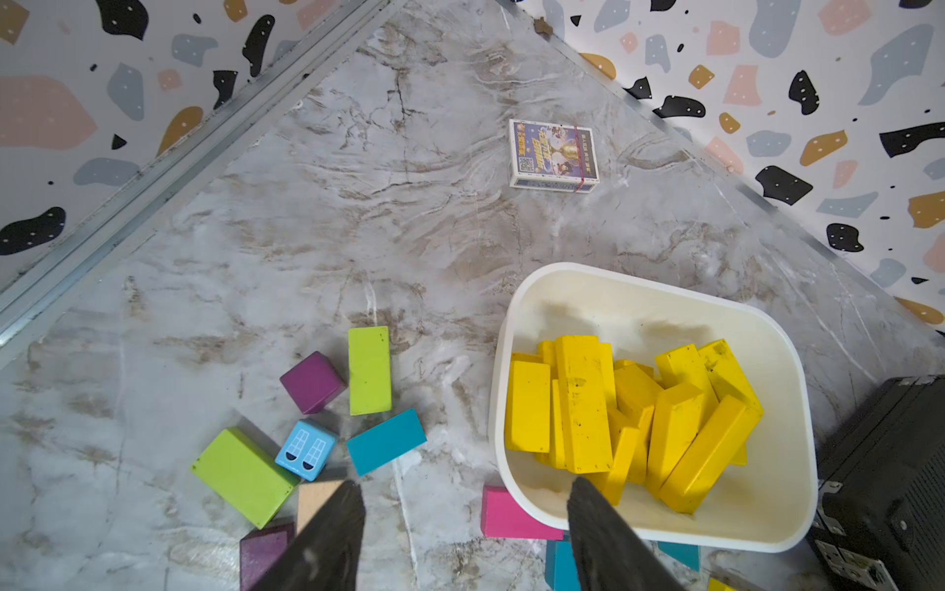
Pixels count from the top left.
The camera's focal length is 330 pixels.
[request] Which way should I push the pink block at x=507, y=522 to get it farther from the yellow bar at x=694, y=476: left or right, from the camera's view?
[reply] left
[request] If the robot was trying to centre the white tub at x=756, y=511, did its aim overshoot to the left?
[reply] yes
[request] If you had to point to where the yellow bar at x=694, y=476 isn't, would you point right or left of centre?
[reply] left
[request] If someone blew on the white tub at x=756, y=511 from the side facing away from the middle of the photo, which way would it drift in the image, left or right?
[reply] left
